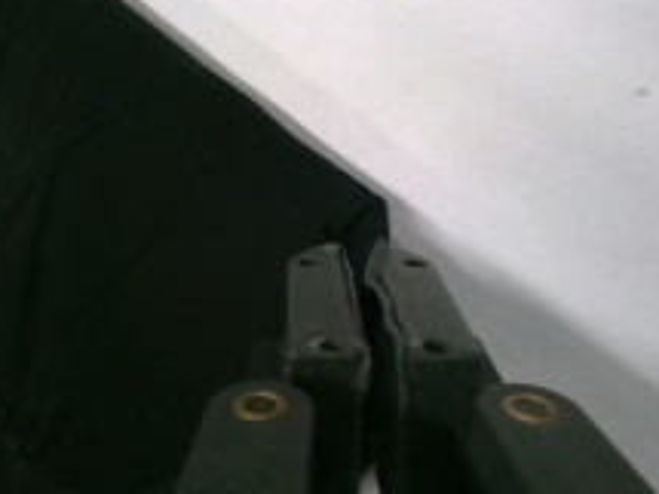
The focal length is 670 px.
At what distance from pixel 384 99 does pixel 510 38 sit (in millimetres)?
25

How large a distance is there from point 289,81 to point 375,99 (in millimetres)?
20

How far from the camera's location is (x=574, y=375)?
0.316ft

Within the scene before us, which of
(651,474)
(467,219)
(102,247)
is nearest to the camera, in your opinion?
(651,474)

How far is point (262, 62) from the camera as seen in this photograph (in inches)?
5.56

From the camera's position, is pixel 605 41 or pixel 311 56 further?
pixel 311 56

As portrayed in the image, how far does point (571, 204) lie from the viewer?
0.11 meters

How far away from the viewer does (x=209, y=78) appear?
0.14 m

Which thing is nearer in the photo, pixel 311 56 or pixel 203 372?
pixel 203 372

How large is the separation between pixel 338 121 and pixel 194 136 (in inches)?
1.18

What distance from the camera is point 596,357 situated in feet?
0.32

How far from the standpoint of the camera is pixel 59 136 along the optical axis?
0.16m

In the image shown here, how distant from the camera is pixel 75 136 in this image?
15.3 centimetres

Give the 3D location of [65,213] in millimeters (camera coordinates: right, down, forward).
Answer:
(-58, -7, 143)

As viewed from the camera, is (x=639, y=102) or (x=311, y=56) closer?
(x=639, y=102)

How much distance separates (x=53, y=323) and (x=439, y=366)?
0.290 ft

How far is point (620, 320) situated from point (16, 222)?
12.6 cm

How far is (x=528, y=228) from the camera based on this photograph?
108 mm

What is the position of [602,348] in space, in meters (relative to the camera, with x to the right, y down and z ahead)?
(0.038, 0.014, 0.096)

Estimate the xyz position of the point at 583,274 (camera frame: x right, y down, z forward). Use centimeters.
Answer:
(3.8, 0.4, 10.1)

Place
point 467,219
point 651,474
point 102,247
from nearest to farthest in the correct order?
1. point 651,474
2. point 467,219
3. point 102,247

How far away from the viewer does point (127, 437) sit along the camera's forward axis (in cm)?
10.8
